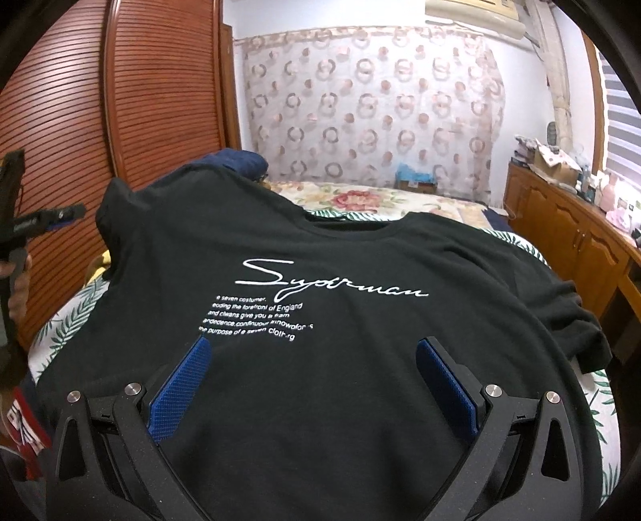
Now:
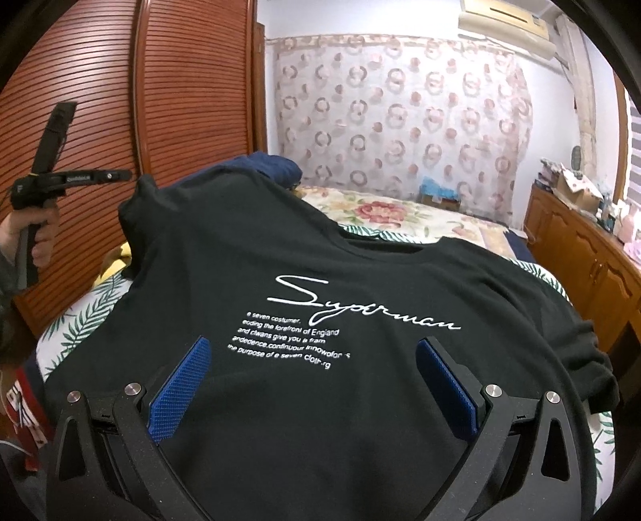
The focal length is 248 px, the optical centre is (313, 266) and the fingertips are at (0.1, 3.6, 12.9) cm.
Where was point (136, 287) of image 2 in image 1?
[113, 285]
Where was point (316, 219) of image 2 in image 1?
[281, 206]
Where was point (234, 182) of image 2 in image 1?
[200, 178]
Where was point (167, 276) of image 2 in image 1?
[141, 271]
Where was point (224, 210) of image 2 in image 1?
[192, 204]
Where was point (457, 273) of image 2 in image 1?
[421, 244]
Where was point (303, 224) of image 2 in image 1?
[268, 211]
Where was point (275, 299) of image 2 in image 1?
[242, 281]
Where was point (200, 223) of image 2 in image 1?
[169, 219]
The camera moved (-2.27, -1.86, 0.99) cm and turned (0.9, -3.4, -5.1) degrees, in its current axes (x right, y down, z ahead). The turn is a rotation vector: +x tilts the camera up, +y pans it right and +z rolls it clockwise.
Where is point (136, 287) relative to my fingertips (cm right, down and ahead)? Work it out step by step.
Same point in image 1: (113, 285)
Lens distortion: too large to triangulate
Estimated depth ~ 22.2 cm
Right of the camera ~ -19.7 cm
Down from the camera ~ 2.4 cm
Offset = (right, down, depth) - fingertips = (-19.7, 2.4, 22.2) - (0.1, 3.6, 12.9) = (-19.8, -1.2, 9.3) cm
Would the fingertips close on that exact spot? no
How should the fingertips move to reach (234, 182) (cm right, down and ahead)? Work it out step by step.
Same point in image 1: (200, 178)
Lens distortion: too large to triangulate
Estimated depth ~ 32.1 cm
Right of the camera ~ -11.1 cm
Down from the camera ~ -11.7 cm
Offset = (right, down, depth) - fingertips = (-11.1, -11.7, 32.1) - (0.1, 3.6, 12.9) = (-11.2, -15.3, 19.2) cm
Would the fingertips close on that exact spot? no
